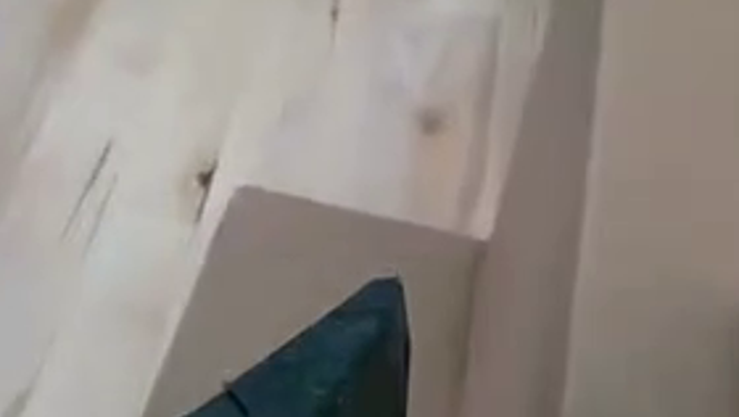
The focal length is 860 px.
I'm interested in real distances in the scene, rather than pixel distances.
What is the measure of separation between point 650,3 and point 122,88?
353 mm

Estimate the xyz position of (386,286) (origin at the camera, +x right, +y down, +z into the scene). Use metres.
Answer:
(0.002, 0.009, 0.105)

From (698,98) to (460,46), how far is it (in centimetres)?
34.6

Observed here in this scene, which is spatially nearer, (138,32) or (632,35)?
(632,35)

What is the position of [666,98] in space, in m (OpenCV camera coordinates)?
(0.046, -0.017, 0.126)

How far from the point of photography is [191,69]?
0.453 m

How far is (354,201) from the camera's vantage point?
0.413m

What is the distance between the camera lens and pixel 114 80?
17.73 inches

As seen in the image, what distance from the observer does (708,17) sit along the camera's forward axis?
135 mm

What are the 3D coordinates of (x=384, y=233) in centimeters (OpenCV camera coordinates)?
(0.8, 1.1, 39.1)

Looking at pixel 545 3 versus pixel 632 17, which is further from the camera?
pixel 545 3

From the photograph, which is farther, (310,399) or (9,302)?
(9,302)

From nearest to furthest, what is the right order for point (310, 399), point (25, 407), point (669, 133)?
1. point (310, 399)
2. point (669, 133)
3. point (25, 407)

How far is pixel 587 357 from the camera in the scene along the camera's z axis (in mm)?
104

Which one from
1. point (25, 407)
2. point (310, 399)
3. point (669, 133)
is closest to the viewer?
point (310, 399)

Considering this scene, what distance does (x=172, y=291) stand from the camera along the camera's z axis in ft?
1.280

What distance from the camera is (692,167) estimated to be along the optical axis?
119 millimetres

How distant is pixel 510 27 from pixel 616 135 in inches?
14.33

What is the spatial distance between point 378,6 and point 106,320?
8.51 inches

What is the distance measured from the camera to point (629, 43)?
0.132 m

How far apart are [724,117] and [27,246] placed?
344mm

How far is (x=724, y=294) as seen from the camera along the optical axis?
108mm
